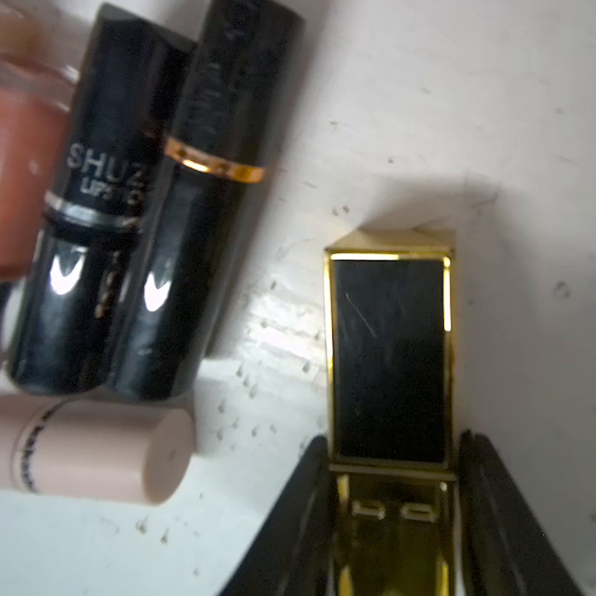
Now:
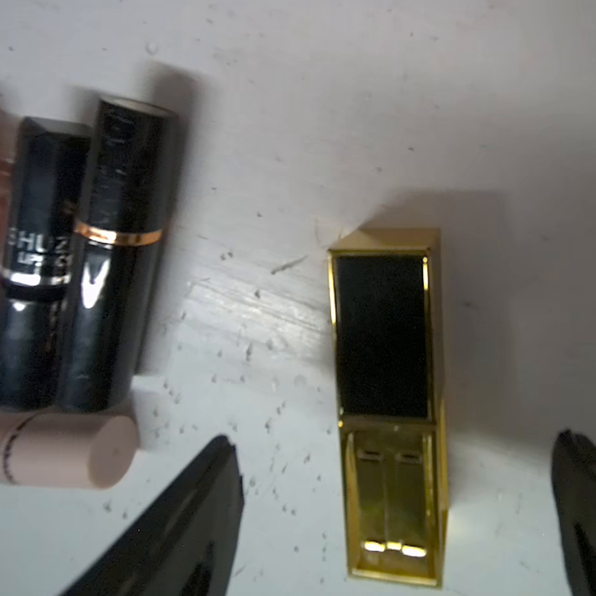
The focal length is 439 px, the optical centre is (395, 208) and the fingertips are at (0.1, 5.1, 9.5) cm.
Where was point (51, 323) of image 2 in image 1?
[107, 280]
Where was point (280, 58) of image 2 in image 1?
out of view
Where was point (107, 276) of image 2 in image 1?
[194, 221]
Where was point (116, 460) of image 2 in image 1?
[172, 467]
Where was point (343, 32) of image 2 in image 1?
out of view
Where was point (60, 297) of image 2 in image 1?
[127, 245]
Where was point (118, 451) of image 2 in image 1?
[175, 454]
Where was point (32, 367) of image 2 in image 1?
[78, 336]
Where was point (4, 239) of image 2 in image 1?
[61, 161]
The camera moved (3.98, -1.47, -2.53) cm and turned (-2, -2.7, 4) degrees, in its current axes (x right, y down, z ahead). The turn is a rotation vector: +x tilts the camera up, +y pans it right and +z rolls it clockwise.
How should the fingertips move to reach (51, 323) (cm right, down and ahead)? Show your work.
In image 1: (107, 280)
Lens distortion: small
Corrected for the turn = (107, 280) rotated by (2, 2.7, -4) degrees = (142, 281)
Parallax in x = 142 - 51 = 91 px
Pixels from centre = 142 - 395 = -253 px
Depth = (focal length * move right - pixels from centre * move ahead) / parallax = (439 * 3.98 - (-253) * (-2.53)) / 91 = (1747.22 - 640.09) / 91 = 1107.13 / 91 = 12.2 cm
Right of the camera: about -9.6 cm
Down from the camera: about 3.0 cm
Offset = (right, down, depth) - fingertips = (-9.6, 3.0, 12.2) - (0.1, 5.1, 9.5) = (-9.7, -2.1, 2.7) cm
Between the fingers? no
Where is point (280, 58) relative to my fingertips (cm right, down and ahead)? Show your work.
In image 1: out of view, so can't triangulate
Depth: about 11.3 cm
Right of the camera: about -3.0 cm
Down from the camera: about -3.6 cm
Offset = (right, down, depth) - fingertips = (-3.0, -3.6, 11.3) - (0.1, 5.1, 9.5) = (-3.1, -8.7, 1.8) cm
Between the fingers? no
